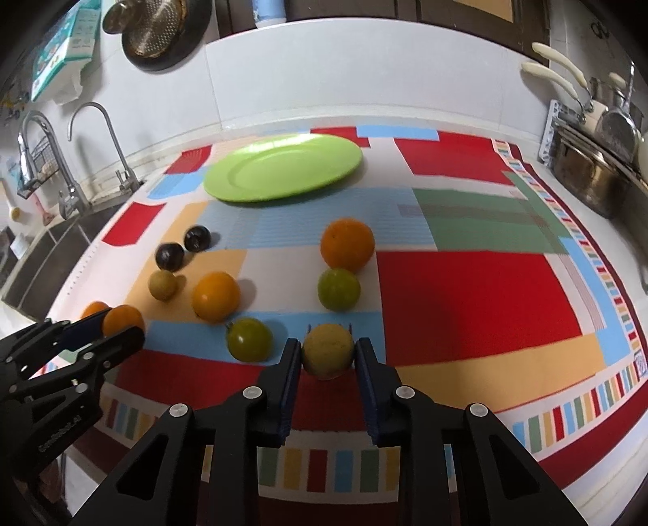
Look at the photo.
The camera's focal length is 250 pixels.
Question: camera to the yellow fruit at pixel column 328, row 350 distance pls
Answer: 0.110m

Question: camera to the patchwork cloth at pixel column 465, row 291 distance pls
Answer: 0.171m

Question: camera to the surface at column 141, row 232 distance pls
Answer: 0.265m

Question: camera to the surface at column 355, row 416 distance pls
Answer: 0.122m

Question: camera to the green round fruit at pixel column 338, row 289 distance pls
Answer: 0.156m

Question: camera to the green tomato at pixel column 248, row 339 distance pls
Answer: 0.135m

